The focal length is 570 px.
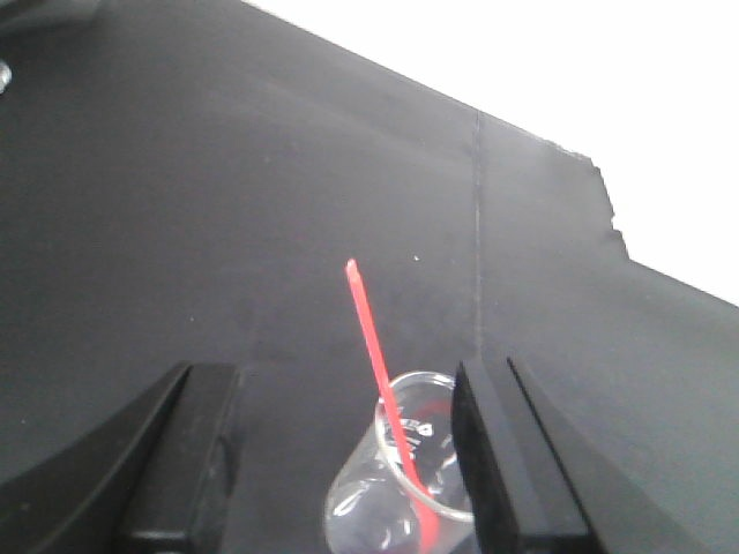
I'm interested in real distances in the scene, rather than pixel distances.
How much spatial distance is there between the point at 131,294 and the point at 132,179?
101 millimetres

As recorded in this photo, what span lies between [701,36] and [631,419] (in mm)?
448

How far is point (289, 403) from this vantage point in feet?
0.93

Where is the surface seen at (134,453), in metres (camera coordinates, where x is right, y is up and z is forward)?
(-0.032, -0.029, 0.082)

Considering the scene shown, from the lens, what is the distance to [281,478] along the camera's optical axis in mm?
251

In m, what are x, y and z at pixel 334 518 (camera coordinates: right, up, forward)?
(-0.009, -0.106, 0.226)

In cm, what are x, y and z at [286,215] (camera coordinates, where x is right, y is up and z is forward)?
(-4.9, 2.5, 39.7)

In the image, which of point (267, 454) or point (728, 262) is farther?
point (728, 262)

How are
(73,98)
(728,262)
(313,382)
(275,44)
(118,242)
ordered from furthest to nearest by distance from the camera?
1. (275,44)
2. (728,262)
3. (73,98)
4. (118,242)
5. (313,382)

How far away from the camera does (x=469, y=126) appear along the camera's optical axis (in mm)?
641

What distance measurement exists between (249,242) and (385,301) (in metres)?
0.10

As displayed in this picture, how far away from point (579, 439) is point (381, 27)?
631mm

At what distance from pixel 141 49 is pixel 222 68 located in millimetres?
70

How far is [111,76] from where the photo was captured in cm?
44.9

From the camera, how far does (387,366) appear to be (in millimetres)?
325

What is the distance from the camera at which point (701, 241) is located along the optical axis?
49.8cm

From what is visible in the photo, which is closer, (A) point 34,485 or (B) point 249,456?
(A) point 34,485

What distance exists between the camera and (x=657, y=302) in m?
0.49

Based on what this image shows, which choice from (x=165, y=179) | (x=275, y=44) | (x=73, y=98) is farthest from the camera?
(x=275, y=44)

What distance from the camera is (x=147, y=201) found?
0.35m

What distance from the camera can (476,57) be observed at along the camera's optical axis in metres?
0.66

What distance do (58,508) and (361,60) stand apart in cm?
65.8
